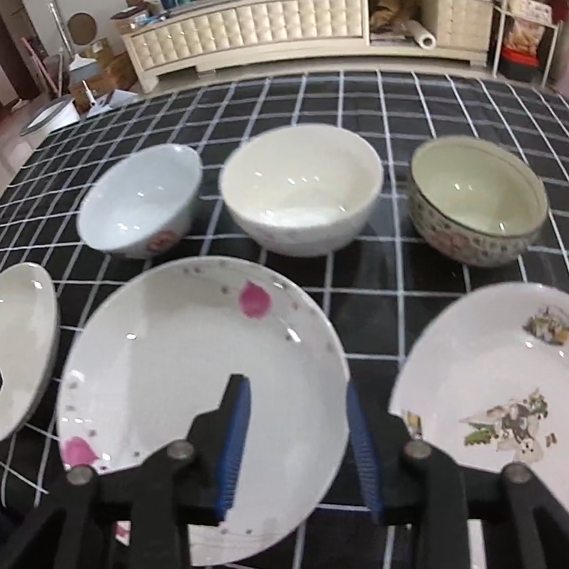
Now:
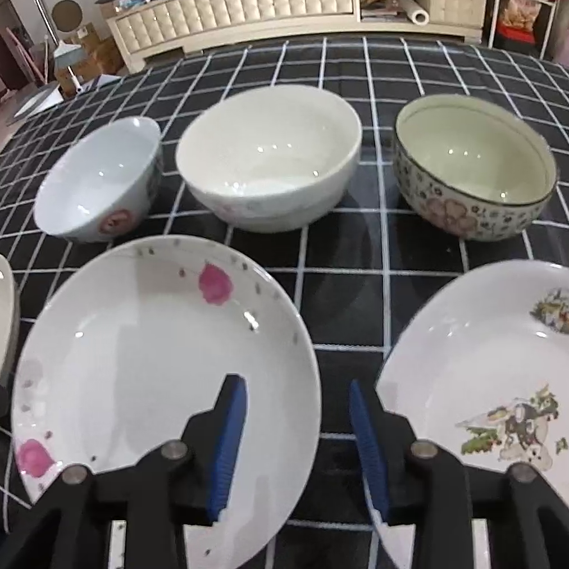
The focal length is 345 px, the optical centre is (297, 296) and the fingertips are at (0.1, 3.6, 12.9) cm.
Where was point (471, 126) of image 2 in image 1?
[476, 165]
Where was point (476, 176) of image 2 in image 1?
[478, 208]
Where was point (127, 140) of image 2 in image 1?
[169, 167]
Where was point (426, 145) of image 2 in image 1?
[436, 183]
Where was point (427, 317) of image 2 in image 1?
[435, 331]
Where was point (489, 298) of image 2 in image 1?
[487, 315]
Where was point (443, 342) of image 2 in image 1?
[448, 353]
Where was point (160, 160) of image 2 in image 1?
[200, 186]
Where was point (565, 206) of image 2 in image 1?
[557, 234]
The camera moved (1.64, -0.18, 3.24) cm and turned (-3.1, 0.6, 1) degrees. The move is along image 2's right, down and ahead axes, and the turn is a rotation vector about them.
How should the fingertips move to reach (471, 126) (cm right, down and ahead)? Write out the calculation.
In image 1: (476, 165)
Lens distortion: too large to triangulate
Estimated depth ~ 19.5 cm
Right of the camera ~ 12.0 cm
Down from the camera ~ -11.8 cm
Offset = (right, down, depth) - fingertips = (12.0, -11.8, 19.5) - (0.1, 3.6, 12.9) = (11.9, -15.4, 6.6) cm
If I closed now, would that point be between the fingertips? no
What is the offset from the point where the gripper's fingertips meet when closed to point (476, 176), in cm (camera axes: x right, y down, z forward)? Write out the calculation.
In image 1: (478, 208)
Lens distortion: too large to triangulate
Estimated depth ~ 20.8 cm
Right of the camera ~ 12.5 cm
Down from the camera ~ -8.4 cm
Offset = (right, down, depth) - fingertips = (12.5, -8.4, 20.8) - (0.1, 3.6, 12.9) = (12.4, -12.0, 7.9) cm
If I closed now, would that point be between the fingertips? no
